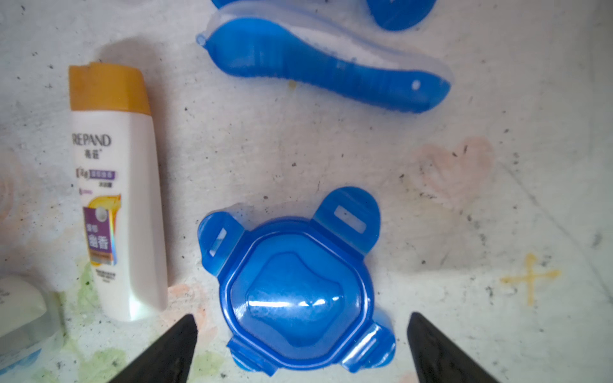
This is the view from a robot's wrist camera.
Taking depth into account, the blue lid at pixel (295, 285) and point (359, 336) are 4.5 centimeters apart.
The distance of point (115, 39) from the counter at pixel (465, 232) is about 20.4 centimeters.
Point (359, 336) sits 12.0 centimeters from the camera.
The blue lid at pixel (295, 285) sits 11.8 centimeters from the camera.
